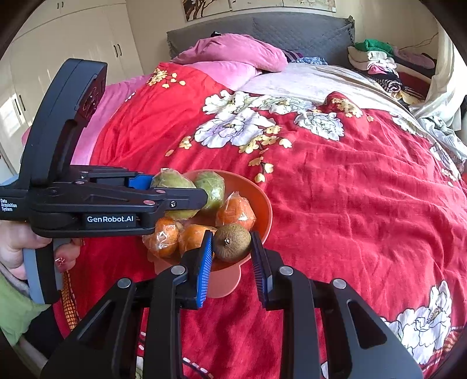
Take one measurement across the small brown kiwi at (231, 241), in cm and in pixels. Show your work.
Physical span ≈ 2.4 cm
Opposite edges: (230, 262), (233, 224)
Span in pixels = √((233 - 230)² + (262 - 224)²) = 38 px
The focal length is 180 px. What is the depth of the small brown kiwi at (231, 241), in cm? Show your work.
Distance = focal length × physical span / span in pixels = 180 × 2.4 / 38 = 11.4 cm
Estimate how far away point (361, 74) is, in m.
0.95
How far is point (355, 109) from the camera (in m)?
0.30
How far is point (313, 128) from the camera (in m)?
0.29
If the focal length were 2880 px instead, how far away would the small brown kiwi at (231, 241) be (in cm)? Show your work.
Distance = focal length × physical span / span in pixels = 2880 × 2.4 / 38 = 181.9 cm
